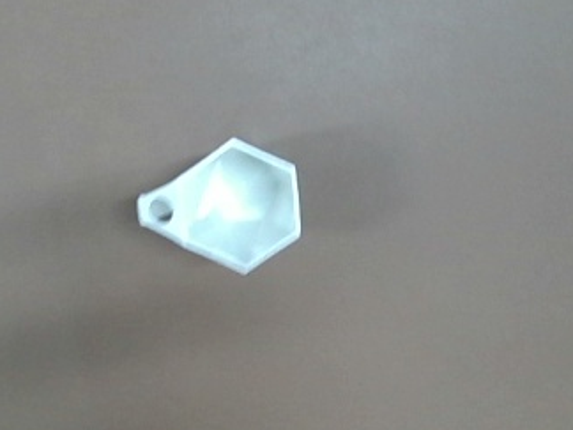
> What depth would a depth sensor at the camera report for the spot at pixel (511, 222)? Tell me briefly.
I'd estimate 545mm.
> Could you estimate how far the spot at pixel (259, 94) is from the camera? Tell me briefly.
Maybe 522mm.
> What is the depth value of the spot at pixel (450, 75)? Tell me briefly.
Estimated at 524mm.
